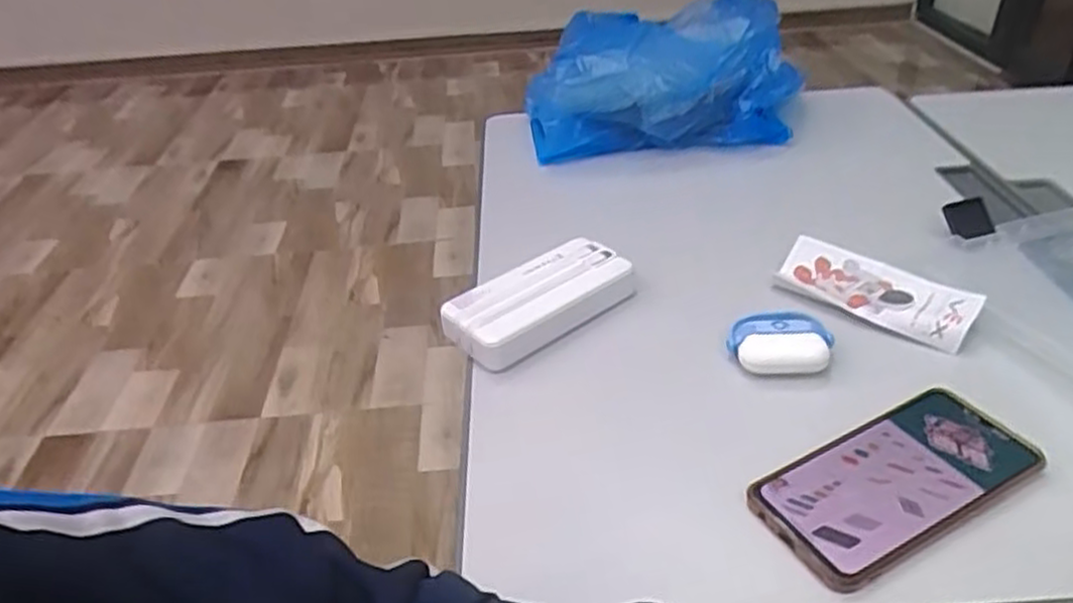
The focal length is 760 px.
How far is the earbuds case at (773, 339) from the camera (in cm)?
52.1
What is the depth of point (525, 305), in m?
0.56
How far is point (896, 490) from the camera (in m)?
0.42
